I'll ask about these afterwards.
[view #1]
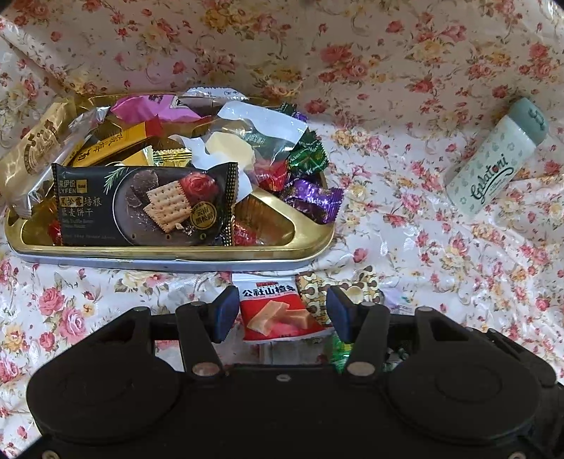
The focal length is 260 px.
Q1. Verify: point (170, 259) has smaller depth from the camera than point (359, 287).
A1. yes

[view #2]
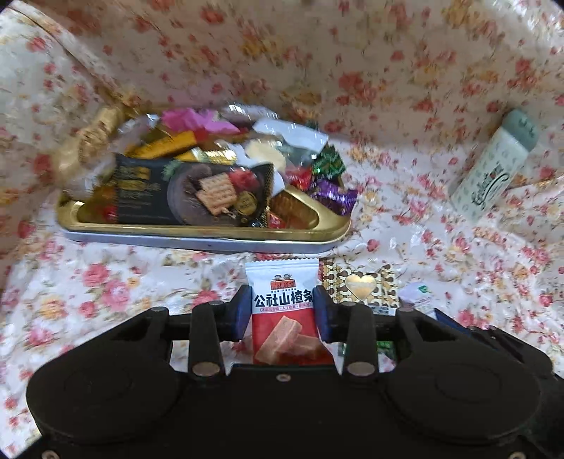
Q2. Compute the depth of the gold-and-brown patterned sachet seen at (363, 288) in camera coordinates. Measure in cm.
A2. About 21.2 cm from the camera.

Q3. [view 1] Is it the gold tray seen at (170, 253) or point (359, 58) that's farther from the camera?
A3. Point (359, 58) is the farther one.

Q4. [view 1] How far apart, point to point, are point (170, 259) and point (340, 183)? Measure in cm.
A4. ~18.8 cm

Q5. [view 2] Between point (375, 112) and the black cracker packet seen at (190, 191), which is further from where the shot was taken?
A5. Point (375, 112), by depth.

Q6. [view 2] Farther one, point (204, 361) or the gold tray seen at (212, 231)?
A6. The gold tray seen at (212, 231) is the farther one.

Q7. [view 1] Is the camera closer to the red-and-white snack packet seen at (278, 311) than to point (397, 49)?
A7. yes

